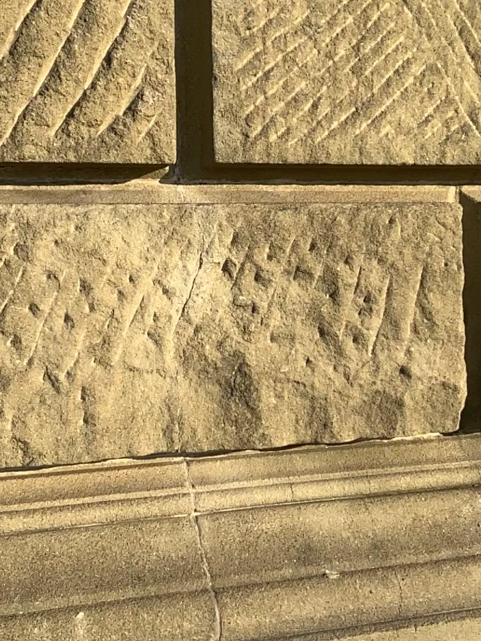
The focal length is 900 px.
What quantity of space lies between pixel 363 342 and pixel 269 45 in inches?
22.2

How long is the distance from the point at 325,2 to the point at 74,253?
63cm

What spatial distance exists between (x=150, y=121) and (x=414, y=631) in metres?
1.00

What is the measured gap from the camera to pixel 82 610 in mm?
1465

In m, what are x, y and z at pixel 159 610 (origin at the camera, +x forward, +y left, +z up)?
(1.50, 0.13, -0.47)

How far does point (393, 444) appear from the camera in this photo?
1.80 meters

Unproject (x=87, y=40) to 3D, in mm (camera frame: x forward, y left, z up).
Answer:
(1466, 254, 462)

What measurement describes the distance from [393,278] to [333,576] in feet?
1.78

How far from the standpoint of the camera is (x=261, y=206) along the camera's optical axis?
5.26 feet

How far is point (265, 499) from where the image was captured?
5.54 ft

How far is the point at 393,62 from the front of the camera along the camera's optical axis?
1642 mm

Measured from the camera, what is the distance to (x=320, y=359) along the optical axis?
1.65 m

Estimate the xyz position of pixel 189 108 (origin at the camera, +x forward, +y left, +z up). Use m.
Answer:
(1.53, 0.09, 0.36)

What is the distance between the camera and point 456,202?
1.80 metres

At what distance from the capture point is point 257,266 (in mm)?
1601

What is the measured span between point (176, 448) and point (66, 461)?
0.65 feet

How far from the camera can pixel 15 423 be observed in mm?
1497
